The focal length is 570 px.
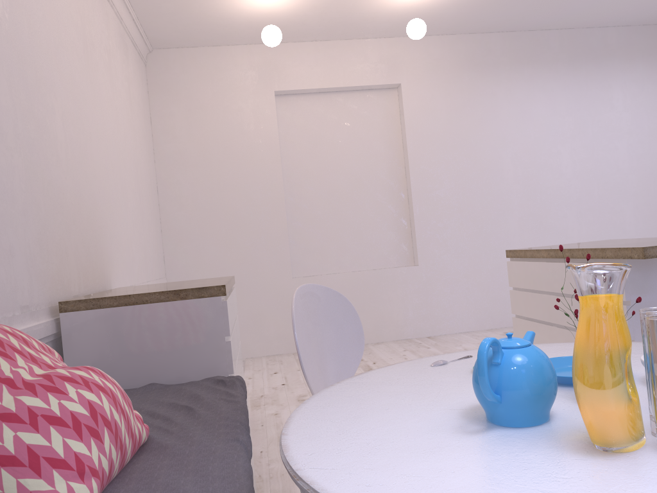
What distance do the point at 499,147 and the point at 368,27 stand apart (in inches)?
68.4

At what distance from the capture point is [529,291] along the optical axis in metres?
3.07

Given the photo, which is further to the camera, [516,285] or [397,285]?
[397,285]

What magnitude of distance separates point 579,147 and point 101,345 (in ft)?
16.7

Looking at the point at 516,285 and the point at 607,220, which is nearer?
the point at 516,285

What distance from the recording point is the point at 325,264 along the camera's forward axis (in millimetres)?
5548

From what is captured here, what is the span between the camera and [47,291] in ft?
7.43

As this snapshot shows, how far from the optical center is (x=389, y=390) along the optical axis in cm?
124

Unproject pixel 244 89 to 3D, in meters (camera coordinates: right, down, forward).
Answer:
(-0.79, -1.47, 5.34)

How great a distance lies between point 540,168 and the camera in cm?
570

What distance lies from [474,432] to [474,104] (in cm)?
514

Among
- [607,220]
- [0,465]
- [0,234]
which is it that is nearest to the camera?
[0,465]

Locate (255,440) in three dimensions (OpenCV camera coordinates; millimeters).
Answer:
(-377, 1001, 2943)

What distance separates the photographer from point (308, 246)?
18.1ft

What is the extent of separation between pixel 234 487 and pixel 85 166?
2.27 metres

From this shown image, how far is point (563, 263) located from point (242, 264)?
326 cm

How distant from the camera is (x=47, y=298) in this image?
7.39ft

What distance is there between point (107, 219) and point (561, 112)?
4.54 m

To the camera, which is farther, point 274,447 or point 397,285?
point 397,285

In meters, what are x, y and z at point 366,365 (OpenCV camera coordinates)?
(0.30, 0.94, 4.50)

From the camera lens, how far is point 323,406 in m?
1.16

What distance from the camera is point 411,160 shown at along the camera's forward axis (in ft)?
18.2

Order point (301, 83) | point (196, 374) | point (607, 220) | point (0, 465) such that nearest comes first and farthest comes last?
point (0, 465), point (196, 374), point (301, 83), point (607, 220)
